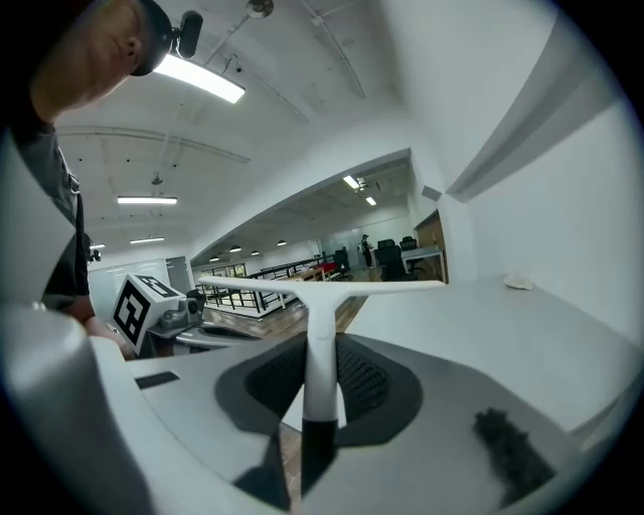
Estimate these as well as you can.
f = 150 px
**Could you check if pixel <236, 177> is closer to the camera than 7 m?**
yes

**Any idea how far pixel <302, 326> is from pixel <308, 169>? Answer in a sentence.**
The distance of pixel <302, 326> from pixel <308, 169> is about 2.58 m.

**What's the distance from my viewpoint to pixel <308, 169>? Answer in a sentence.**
Pixel <308, 169> lies at roughly 2.13 m from the camera.

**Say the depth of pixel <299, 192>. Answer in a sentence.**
Looking through the camera, pixel <299, 192> is about 2.30 m away.

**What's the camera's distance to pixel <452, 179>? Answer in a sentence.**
The camera depth at pixel <452, 179> is 0.99 m.

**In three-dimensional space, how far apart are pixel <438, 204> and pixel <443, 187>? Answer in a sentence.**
Pixel <438, 204> and pixel <443, 187> are 0.32 m apart.

